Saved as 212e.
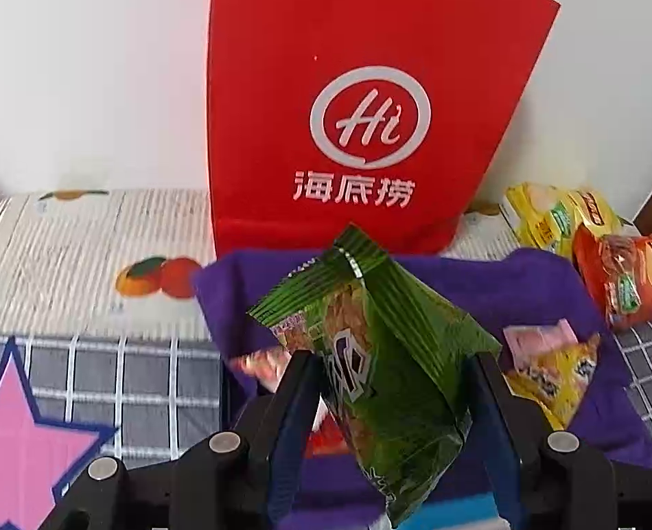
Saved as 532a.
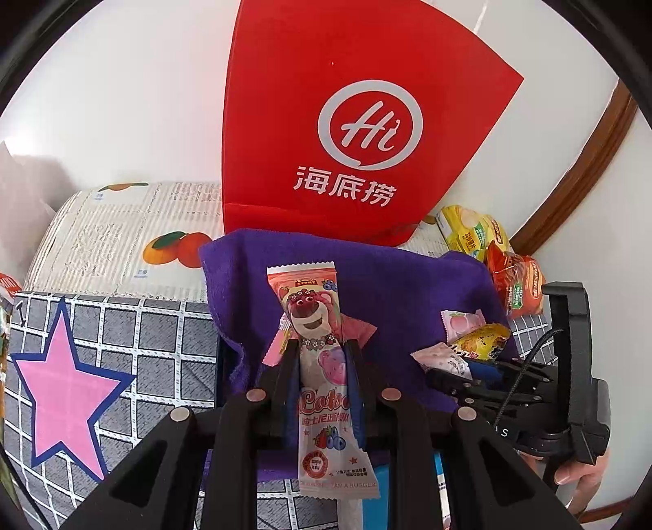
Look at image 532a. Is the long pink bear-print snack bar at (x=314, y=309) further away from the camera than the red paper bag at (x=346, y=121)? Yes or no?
No.
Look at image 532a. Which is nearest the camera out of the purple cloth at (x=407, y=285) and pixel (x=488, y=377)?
Pixel (x=488, y=377).
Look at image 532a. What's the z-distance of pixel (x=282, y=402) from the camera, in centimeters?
7.6cm.
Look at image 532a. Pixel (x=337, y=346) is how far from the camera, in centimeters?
10.8cm.
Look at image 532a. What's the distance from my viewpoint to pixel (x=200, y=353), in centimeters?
18.9cm.
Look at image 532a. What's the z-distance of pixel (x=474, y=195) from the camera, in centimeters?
39.6cm.
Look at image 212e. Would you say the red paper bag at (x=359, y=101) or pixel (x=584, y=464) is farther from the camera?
The red paper bag at (x=359, y=101).
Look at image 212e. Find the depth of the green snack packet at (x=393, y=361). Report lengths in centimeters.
9.7cm.
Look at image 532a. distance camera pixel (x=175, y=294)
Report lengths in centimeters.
21.1cm.
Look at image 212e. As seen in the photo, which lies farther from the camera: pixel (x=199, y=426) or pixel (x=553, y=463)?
Pixel (x=199, y=426).
